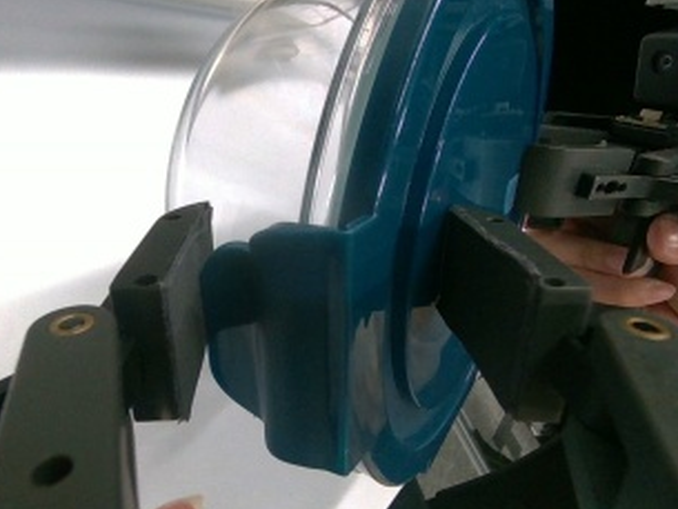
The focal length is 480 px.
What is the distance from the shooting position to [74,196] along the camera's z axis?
187 mm

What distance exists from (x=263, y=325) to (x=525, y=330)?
0.152 feet

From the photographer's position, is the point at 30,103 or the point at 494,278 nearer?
the point at 494,278

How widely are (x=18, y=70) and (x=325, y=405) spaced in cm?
19.6

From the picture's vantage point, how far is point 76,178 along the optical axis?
19.1 cm

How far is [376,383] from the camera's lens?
103 millimetres

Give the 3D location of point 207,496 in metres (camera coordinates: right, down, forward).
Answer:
(-0.050, 0.092, 0.178)

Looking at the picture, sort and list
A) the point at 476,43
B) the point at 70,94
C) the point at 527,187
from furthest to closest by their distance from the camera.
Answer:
the point at 70,94
the point at 527,187
the point at 476,43

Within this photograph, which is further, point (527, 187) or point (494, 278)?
point (527, 187)

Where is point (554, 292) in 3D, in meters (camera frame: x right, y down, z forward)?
(0.035, 0.006, 0.081)

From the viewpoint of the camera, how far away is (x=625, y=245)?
25.4cm

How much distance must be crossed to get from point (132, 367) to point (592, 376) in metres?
0.071

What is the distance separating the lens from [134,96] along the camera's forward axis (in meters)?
0.230

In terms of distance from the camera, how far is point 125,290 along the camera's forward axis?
7.5cm

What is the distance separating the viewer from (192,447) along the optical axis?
18.1 cm

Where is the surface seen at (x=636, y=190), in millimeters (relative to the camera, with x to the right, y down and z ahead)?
(102, -22, 174)

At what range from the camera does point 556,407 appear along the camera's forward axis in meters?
0.086

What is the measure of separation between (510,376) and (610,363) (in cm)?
2.1

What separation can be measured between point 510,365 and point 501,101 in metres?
0.085

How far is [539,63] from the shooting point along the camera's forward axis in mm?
167

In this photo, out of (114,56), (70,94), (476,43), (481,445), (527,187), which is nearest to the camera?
(476,43)

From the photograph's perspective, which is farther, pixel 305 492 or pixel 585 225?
pixel 585 225

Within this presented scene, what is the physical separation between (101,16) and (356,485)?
10.49 inches
